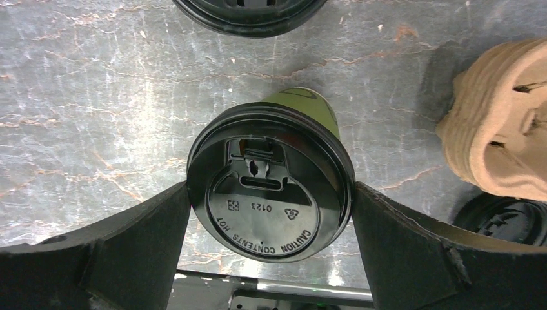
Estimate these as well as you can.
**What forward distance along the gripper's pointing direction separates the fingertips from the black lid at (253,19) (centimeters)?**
3.5 centimeters

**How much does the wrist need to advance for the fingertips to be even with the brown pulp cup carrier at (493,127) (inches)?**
1.9 inches

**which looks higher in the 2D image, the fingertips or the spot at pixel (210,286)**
The fingertips

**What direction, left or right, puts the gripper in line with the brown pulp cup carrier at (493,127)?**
Right

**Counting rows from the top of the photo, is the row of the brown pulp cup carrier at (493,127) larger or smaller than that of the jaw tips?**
Smaller

